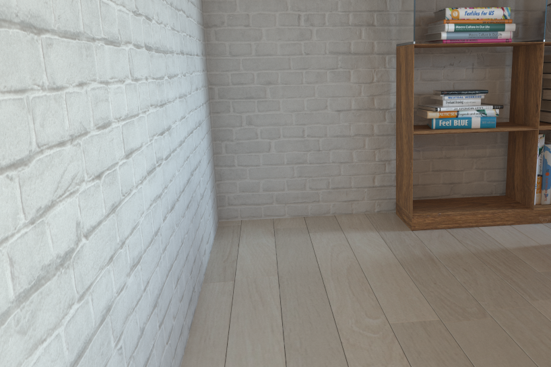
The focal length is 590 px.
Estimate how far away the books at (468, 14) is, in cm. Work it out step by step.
Opposite edges: (434, 14), (510, 13)
True size ≈ 39.1 cm
Size in the image = √((510 − 434)² + (14 − 13)²) = 76 px
Distance = focal length × true size / size in the image = 590 × 39.1 / 76 = 303.5 cm
